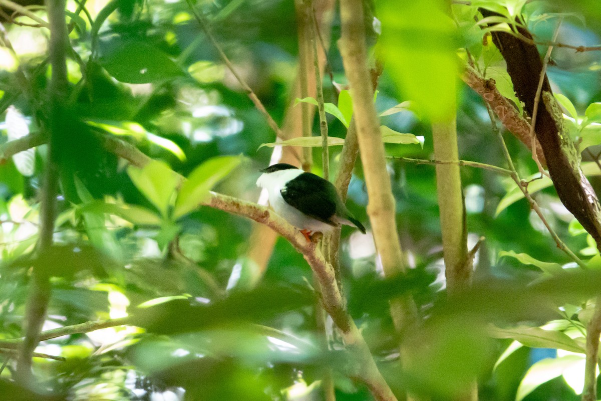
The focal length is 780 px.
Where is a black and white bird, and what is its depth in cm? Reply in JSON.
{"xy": [304, 200], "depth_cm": 61.1}
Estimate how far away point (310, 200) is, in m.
0.604
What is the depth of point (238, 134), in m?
0.747
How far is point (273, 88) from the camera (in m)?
0.798
